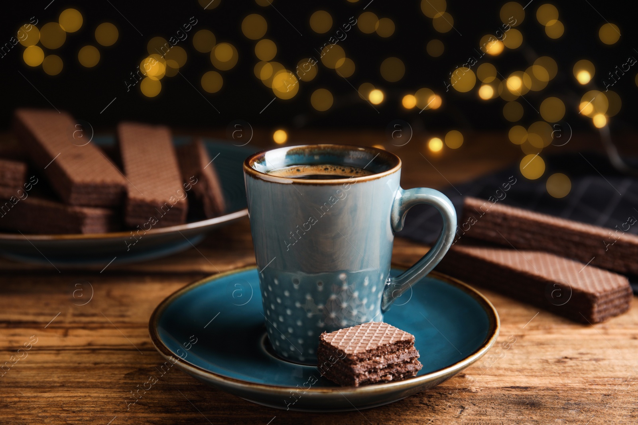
6 centimetres wide hole, the blue ceramic cup near (331,242) pass or not
Reply YES or NO.
NO
4.7 centimetres wide hole, the chocolate wafer bar near (542,280) pass or not
Reply YES or NO.
YES
1 centimetre wide hole, the cup handle near (434,251) pass or not
Reply YES or NO.
NO
